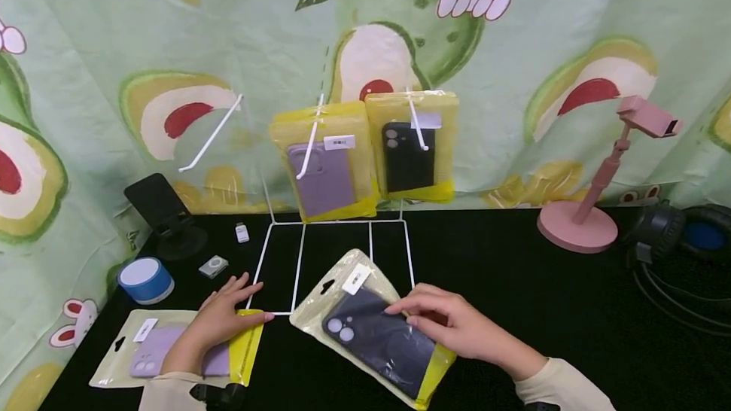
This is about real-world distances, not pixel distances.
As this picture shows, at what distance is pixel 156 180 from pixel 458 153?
0.493 m

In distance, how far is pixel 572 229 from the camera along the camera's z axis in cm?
63.9

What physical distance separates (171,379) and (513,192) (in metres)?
0.606

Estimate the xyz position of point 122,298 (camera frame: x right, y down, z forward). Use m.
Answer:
(-0.391, 0.166, 0.598)

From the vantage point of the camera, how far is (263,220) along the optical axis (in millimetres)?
699

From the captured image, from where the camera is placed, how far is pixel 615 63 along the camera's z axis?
1.643 ft

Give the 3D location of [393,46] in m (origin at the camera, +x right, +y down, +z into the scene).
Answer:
(0.035, -0.221, 0.461)

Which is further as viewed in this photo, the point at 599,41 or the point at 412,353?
the point at 599,41

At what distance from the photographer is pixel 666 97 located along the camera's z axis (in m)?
0.518

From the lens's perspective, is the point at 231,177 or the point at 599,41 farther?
the point at 231,177

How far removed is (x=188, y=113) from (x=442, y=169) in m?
0.388

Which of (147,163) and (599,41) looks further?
(147,163)

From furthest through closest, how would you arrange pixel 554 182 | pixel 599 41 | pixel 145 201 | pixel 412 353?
pixel 554 182, pixel 145 201, pixel 599 41, pixel 412 353

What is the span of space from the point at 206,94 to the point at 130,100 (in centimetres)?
10.5

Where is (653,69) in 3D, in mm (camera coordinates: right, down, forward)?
(387, -204, 497)

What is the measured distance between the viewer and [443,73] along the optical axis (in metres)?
0.518

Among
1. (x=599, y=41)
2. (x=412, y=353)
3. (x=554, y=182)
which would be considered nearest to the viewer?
(x=412, y=353)

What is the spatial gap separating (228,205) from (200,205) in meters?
0.056

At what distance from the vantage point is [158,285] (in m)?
0.574

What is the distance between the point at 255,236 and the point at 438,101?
426 mm

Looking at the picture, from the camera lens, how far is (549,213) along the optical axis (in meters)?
0.668

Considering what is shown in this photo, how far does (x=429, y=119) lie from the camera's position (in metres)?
0.486

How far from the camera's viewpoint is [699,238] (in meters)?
0.570
